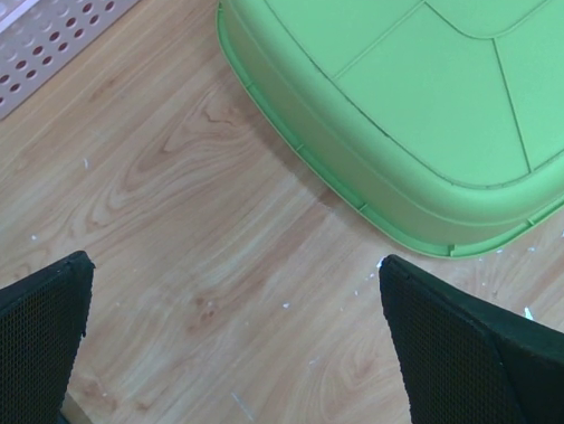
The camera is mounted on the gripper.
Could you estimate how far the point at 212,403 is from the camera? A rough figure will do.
0.31 m, roughly.
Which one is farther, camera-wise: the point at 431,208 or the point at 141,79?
The point at 141,79 lies farther out.
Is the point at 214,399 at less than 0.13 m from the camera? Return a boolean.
False
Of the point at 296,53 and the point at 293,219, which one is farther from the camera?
The point at 293,219 is the farther one.
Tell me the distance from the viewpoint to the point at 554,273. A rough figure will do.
Approximately 0.34 m.
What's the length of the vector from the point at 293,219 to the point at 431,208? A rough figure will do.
Best guess: 0.10 m.
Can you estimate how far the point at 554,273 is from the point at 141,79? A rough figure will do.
It comes to 0.32 m.
